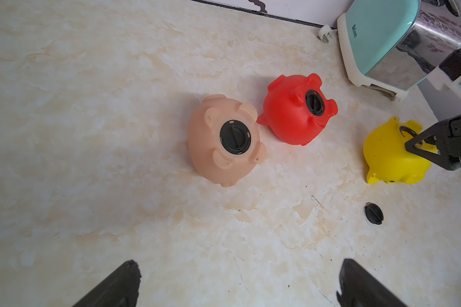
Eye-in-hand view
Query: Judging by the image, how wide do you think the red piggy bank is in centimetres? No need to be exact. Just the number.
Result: 11
